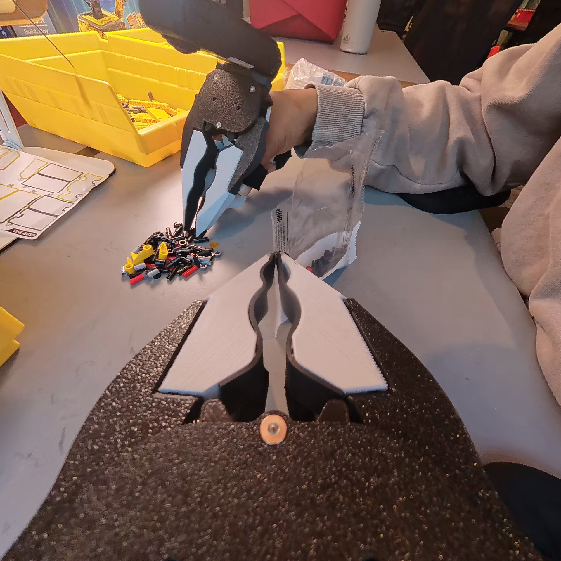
Input: Okay, the surface at 371,274 versus the surface at 415,98: which one's closer to the camera? Format: JSON
Output: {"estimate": "surface at 371,274"}
Input: distance camera the tabletop located at 91,318
Answer in m. Format: JSON
Output: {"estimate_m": 0.198}
Input: The surface at 117,176 or the surface at 191,18: which one is nearer the camera? Format: JSON
Output: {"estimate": "surface at 191,18"}
Input: Please determine whether the surface at 15,353 is closer to the camera than the surface at 176,168. Format: JSON
Output: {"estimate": true}
Input: Next, the distance between the surface at 191,18 and the tabletop located at 91,318. Answer in m. Format: JSON
Output: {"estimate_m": 0.228}
